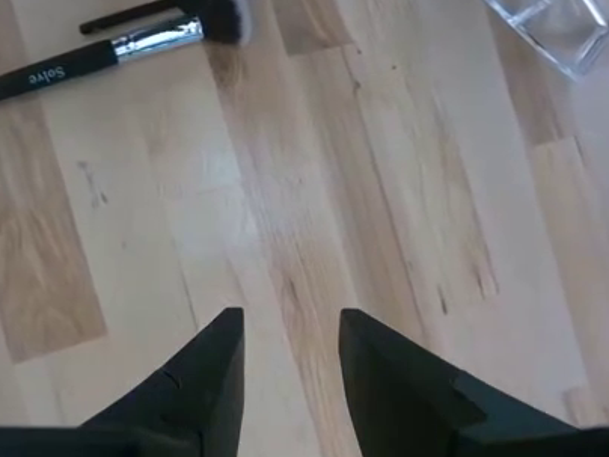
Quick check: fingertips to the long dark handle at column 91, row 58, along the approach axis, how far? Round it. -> 16 centimeters
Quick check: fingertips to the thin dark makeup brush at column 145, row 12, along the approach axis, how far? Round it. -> 18 centimeters
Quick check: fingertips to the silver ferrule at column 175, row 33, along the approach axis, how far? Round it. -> 18 centimeters
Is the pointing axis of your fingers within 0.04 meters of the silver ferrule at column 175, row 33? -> no
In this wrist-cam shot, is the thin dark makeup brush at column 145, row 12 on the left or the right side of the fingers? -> left
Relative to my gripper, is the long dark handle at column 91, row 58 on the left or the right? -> left
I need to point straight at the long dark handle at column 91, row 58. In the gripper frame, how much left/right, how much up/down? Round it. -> left: 9 centimeters / up: 6 centimeters
